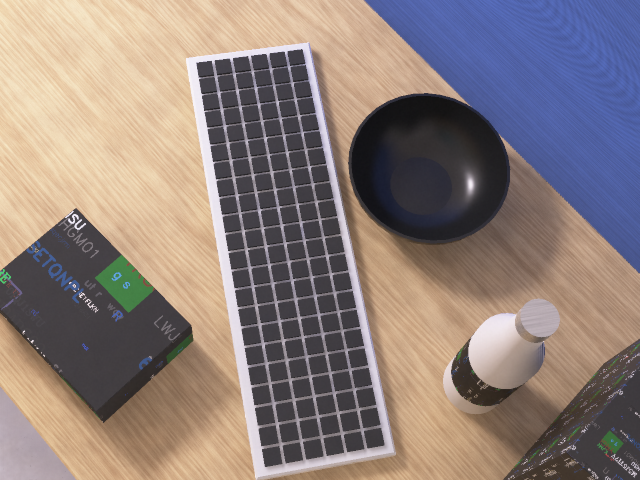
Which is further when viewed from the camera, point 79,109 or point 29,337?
point 79,109

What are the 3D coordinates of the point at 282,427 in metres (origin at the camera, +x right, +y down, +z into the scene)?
(-0.034, 0.171, 0.966)

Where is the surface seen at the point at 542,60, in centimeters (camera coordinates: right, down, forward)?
(25.6, -20.7, 122.0)

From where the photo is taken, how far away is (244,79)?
108.3 cm

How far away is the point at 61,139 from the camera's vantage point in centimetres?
106.3

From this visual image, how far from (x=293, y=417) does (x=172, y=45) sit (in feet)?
1.35

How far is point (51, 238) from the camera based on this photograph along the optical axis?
0.97 meters

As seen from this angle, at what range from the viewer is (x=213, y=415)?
982 mm

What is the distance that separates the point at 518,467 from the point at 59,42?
625 millimetres

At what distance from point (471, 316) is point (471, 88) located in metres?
0.45

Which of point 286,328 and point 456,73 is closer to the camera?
point 286,328

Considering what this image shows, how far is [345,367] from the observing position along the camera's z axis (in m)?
0.99

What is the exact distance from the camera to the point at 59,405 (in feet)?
3.19

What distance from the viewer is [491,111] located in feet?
4.55

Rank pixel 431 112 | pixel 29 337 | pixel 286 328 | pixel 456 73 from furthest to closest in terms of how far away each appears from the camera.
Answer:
pixel 456 73 → pixel 431 112 → pixel 286 328 → pixel 29 337

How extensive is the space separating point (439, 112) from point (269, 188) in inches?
7.45

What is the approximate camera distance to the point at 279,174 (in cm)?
105.1

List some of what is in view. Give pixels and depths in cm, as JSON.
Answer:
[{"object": "bottle", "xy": [500, 357], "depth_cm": 85.2}, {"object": "box", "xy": [91, 314], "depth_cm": 94.8}]
